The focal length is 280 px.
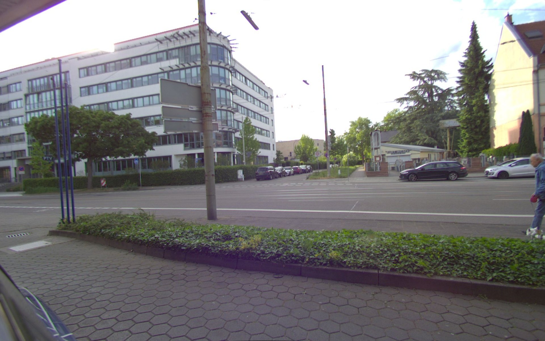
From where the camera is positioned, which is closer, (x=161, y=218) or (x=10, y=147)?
(x=161, y=218)

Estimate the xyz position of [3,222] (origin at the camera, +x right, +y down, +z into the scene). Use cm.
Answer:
(-1136, 220, 1215)

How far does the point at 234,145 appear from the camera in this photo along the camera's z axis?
45.0 m

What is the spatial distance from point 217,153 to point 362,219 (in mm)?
34778

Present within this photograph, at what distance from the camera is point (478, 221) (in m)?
7.71

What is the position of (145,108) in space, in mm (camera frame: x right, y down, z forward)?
(-19097, -9231, 44036)

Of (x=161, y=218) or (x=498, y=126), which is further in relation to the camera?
(x=498, y=126)

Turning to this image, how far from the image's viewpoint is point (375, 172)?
93.3 feet

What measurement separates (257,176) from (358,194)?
1980 centimetres

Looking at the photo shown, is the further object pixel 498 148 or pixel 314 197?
pixel 498 148

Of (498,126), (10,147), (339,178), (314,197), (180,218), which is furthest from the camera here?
(10,147)

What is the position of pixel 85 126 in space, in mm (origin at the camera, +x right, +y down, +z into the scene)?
(-22845, -5207, 35475)

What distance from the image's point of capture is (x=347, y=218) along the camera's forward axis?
917 centimetres

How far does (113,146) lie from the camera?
3087cm

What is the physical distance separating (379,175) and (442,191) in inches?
573

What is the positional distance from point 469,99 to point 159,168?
146 ft

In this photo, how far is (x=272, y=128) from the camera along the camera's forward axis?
73681mm

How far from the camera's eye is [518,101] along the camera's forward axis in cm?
2943

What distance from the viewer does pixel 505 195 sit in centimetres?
1166

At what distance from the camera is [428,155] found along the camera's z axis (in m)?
44.0

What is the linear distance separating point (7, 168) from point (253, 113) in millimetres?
48280

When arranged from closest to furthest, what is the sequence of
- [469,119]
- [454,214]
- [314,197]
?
[454,214] < [314,197] < [469,119]

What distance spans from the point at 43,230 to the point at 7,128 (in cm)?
6249
